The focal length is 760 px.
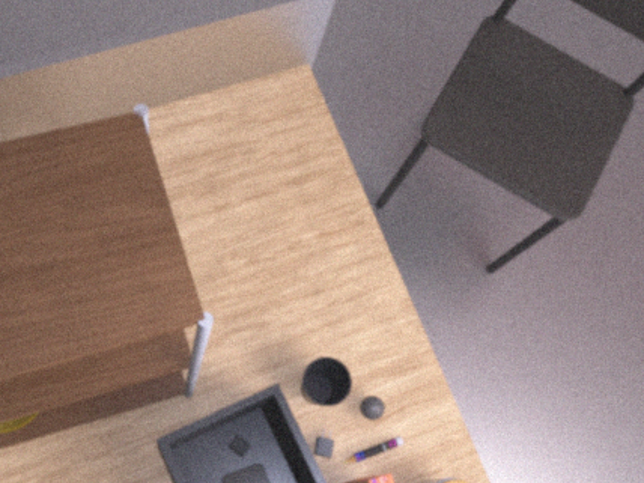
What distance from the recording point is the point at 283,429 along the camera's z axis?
1165 millimetres

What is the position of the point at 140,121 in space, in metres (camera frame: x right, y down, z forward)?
(-0.200, -0.132, 0.830)

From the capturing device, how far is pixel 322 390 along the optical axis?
4.295ft

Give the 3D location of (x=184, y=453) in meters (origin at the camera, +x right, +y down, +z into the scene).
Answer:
(-0.229, 0.354, 1.225)

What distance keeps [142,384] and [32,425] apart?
19.0 cm

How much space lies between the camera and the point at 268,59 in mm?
1446

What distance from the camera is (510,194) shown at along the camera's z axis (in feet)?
7.914

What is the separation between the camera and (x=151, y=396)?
4.057 feet

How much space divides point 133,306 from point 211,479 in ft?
1.860

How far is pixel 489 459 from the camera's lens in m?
2.116

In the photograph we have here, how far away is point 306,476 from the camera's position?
45.14 inches

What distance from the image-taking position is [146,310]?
0.760 meters
